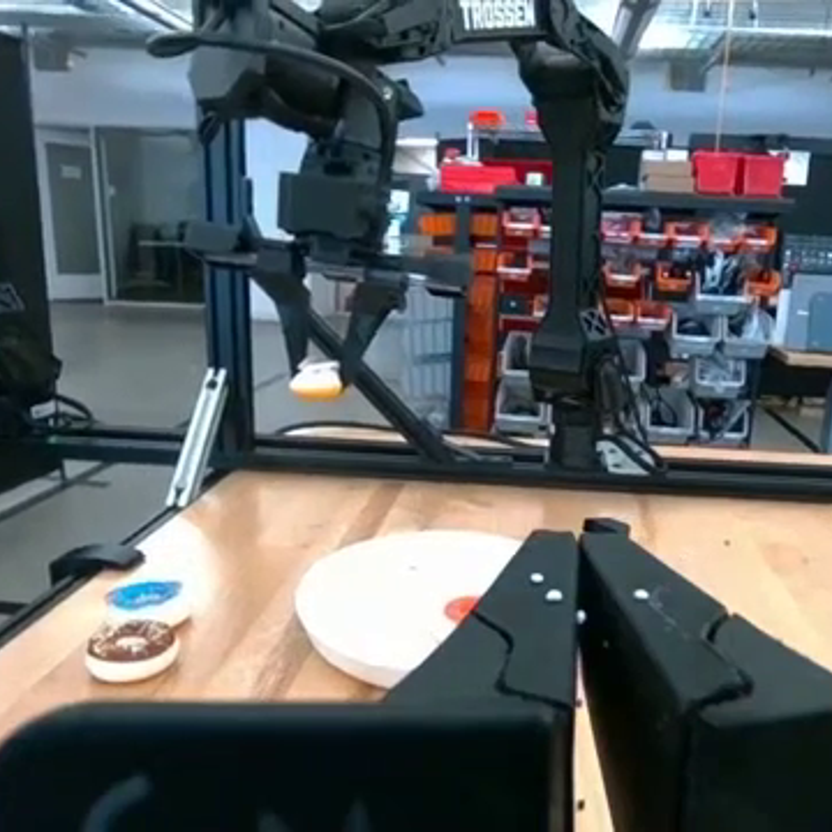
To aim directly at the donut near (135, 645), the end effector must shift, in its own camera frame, down.
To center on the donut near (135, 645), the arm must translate left.
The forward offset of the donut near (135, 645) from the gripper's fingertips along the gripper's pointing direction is 25.8 centimetres.
